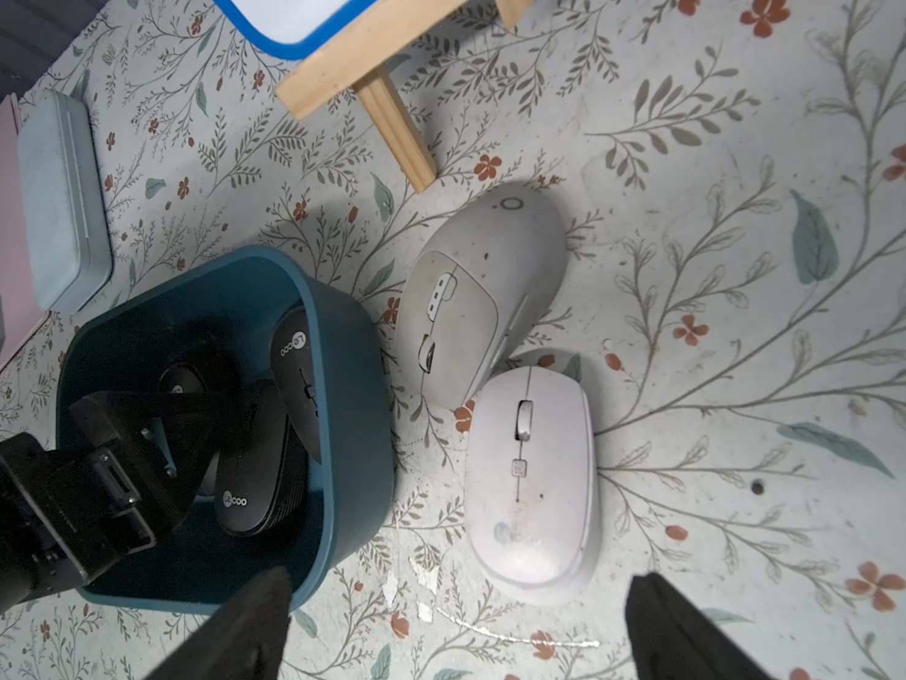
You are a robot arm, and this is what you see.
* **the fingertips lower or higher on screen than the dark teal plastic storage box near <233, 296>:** lower
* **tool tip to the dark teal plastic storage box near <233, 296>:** 22.0 cm
